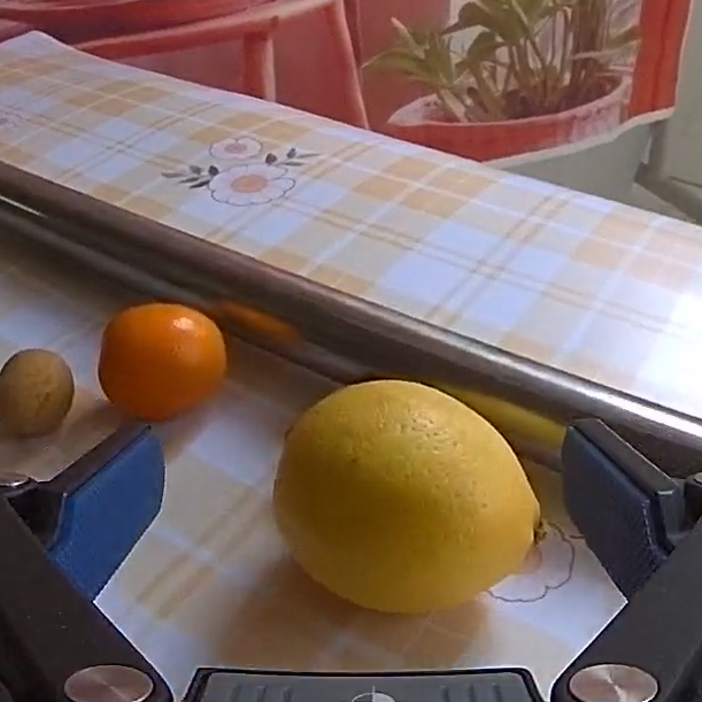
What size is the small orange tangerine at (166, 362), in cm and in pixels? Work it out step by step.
Actual size ≈ 3.9 cm
Endpoints: (98, 362), (225, 362)
Size in the image = 225 − 98 = 127 px
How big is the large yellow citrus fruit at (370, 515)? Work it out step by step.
Actual size ≈ 5.5 cm
Endpoints: (298, 562), (499, 433)
Size in the image = √((499 − 298)² + (562 − 433)²) = 239 px
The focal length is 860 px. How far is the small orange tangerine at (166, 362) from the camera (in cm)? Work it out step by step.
Depth = focal length × actual size / size in the image = 860 × 3.9 / 127 = 26.4 cm
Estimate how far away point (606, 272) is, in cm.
32.2
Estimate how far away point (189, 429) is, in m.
0.257
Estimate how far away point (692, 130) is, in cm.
122.4
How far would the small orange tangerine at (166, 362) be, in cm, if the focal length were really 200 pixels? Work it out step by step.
Depth = focal length × actual size / size in the image = 200 × 3.9 / 127 = 6.1 cm
